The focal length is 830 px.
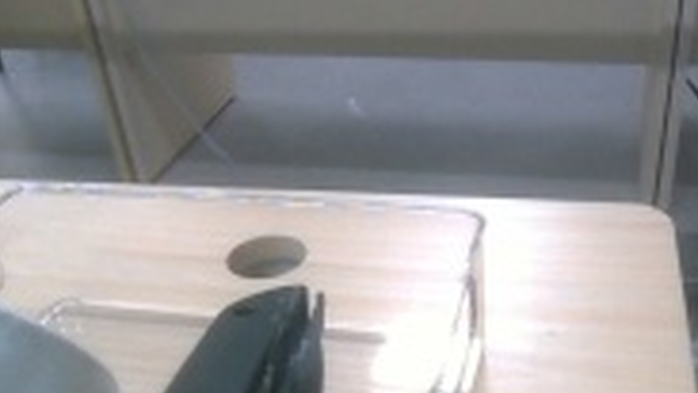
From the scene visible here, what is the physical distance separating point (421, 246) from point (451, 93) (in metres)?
1.90

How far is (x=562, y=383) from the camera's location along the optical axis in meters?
0.40

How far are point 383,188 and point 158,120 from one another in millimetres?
539

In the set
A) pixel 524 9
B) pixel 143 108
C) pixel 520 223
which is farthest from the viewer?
pixel 143 108

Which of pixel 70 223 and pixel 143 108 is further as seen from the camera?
pixel 143 108

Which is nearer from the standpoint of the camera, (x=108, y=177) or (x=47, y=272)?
(x=47, y=272)

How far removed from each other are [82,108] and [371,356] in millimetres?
2159

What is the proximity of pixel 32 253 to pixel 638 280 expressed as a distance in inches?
13.41

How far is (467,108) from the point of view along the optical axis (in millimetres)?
2249

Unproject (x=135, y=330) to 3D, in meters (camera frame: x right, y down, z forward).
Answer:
(-0.117, 0.075, 0.468)

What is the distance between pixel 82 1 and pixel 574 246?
150.6 centimetres

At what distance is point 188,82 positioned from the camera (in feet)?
6.77

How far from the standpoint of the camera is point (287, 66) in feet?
8.44

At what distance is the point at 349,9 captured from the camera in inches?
65.37

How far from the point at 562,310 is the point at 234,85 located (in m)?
2.01

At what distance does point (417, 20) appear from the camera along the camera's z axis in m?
1.64

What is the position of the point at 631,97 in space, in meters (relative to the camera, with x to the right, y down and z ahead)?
(0.768, -0.268, 2.232)

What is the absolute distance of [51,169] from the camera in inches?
83.14

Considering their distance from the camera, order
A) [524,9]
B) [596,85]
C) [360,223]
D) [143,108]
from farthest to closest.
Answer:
[596,85] → [143,108] → [524,9] → [360,223]

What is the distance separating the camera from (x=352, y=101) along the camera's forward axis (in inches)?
91.71

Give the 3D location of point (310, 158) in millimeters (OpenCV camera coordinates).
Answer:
(-86, -87, 2049)

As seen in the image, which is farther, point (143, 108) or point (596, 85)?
point (596, 85)

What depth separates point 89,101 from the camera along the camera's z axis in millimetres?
2453
